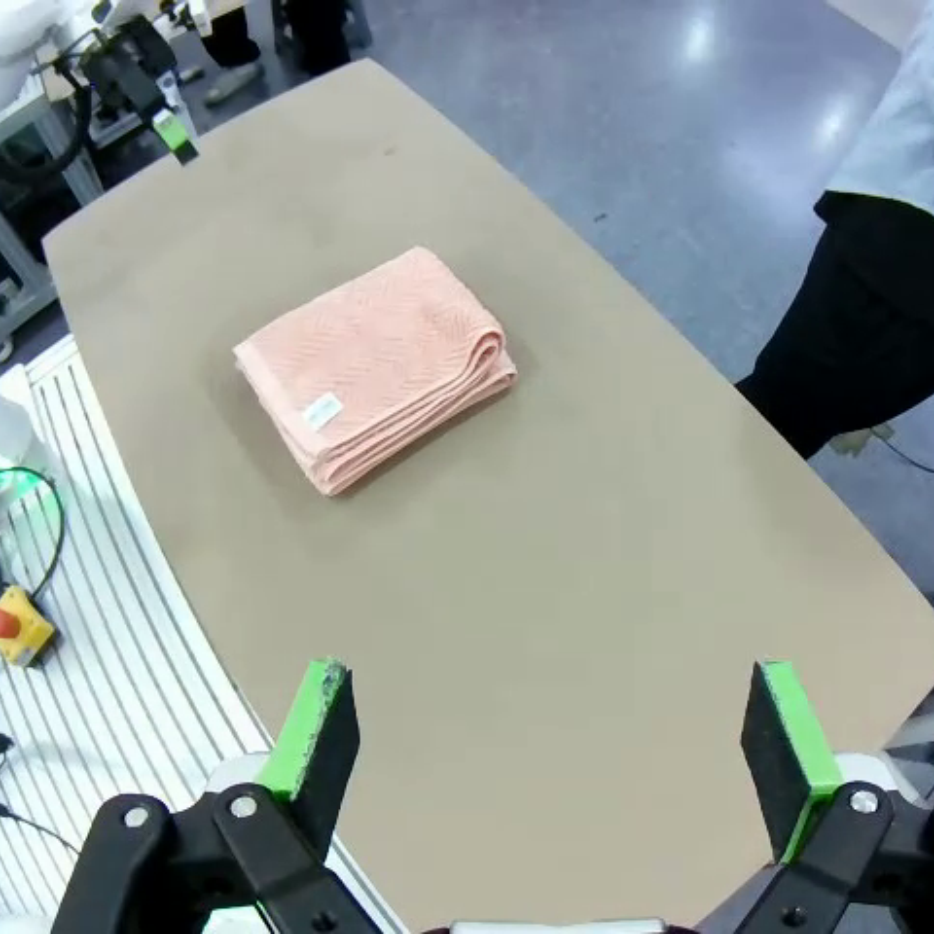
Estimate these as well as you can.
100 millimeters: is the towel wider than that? Yes
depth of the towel 691 millimeters
